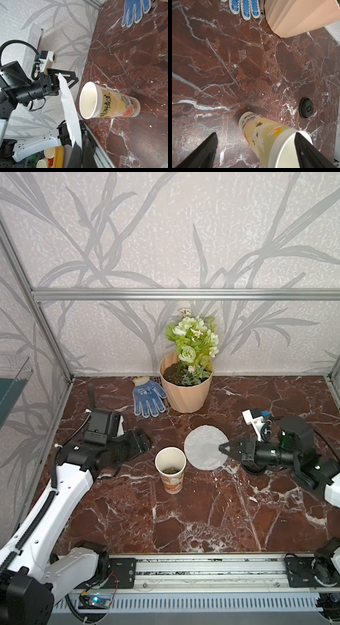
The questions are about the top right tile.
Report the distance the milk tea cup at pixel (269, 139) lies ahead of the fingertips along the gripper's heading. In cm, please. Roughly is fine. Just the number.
3
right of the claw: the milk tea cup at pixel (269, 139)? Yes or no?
Yes.
